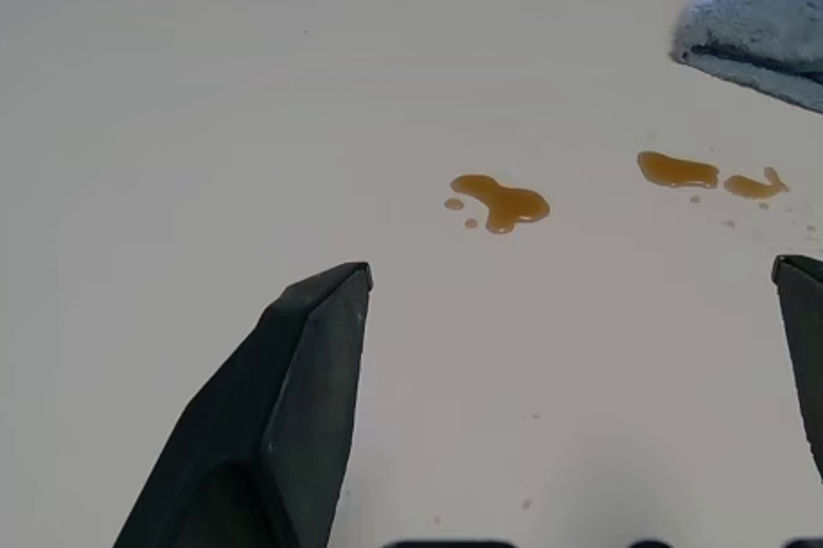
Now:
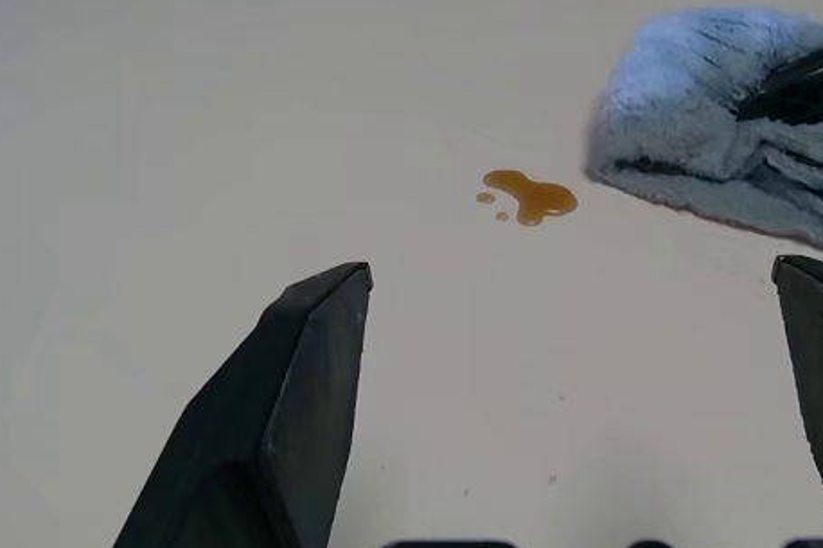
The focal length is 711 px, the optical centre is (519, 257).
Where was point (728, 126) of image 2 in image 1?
moved
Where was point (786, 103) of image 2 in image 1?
moved
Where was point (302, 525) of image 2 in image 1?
on the gripper
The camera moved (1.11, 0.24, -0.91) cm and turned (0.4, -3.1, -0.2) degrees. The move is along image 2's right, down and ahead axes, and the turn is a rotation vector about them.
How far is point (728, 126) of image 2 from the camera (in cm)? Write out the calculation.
Same point in image 1: it moved, so can't triangulate
Estimated depth ≈ 31.5 cm
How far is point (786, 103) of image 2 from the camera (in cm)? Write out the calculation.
Same point in image 1: it moved, so can't triangulate
Estimated depth ≈ 31.4 cm
